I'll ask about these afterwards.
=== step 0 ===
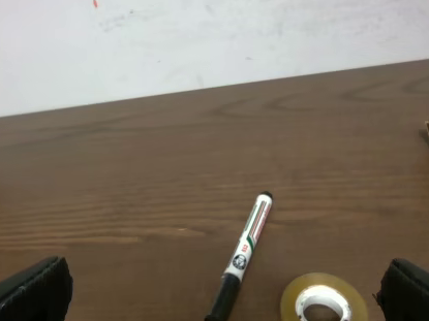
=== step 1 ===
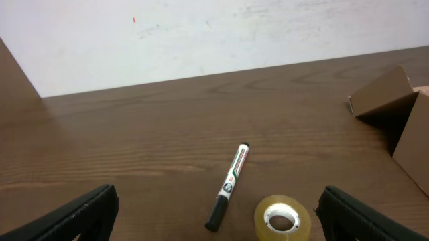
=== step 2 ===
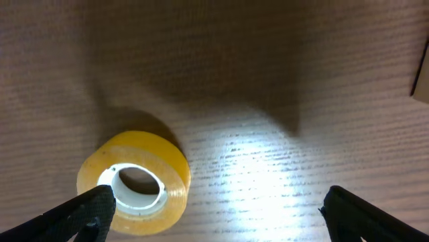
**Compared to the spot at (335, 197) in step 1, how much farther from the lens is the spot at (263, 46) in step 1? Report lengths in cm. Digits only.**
47.7

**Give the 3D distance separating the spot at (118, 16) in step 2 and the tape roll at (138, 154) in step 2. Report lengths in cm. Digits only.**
6.5

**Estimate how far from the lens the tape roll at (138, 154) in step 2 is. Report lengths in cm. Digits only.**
10.2

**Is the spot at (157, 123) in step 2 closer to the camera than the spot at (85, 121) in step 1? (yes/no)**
yes

